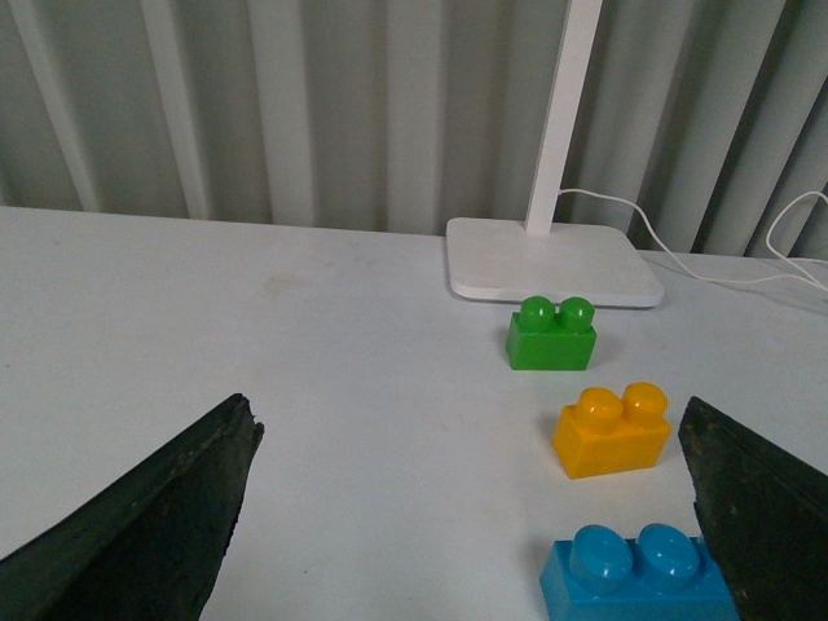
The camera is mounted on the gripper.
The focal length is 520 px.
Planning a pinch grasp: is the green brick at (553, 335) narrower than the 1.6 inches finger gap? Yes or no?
No
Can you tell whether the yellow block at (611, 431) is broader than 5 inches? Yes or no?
No
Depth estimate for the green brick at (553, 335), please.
15.9 inches, roughly.
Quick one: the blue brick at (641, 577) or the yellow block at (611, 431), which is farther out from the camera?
Farther: the yellow block
